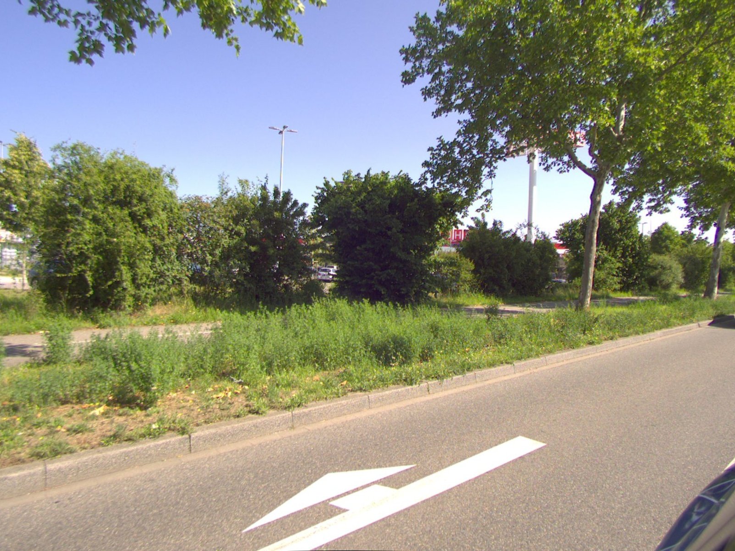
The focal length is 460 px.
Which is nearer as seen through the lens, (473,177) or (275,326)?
(275,326)

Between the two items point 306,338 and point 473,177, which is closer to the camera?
point 306,338

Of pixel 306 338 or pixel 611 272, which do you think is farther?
pixel 611 272

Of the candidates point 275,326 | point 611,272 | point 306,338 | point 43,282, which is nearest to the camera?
point 306,338

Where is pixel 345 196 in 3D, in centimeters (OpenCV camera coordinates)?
(-86, -292, 1747)

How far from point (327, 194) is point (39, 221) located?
10.1m

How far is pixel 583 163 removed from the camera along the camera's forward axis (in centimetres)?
1352

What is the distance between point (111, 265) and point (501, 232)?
19.3m

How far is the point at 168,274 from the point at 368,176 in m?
9.14

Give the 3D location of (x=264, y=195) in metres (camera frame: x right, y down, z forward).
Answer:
(-3.24, -2.42, 14.15)

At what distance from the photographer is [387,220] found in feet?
52.1

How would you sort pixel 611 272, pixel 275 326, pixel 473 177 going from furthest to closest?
pixel 611 272 → pixel 473 177 → pixel 275 326

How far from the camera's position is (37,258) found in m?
10.9

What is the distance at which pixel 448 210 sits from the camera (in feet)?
59.3

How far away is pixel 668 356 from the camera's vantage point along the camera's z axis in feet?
28.3

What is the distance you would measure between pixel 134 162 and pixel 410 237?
31.7ft

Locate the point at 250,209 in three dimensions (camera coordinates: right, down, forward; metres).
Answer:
(-3.58, -1.95, 13.79)

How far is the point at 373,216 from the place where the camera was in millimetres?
16177

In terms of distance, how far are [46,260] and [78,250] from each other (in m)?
2.46

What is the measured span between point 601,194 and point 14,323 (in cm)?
1501

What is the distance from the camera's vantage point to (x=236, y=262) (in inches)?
573

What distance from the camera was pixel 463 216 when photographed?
17.3 metres

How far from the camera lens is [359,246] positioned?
16124mm
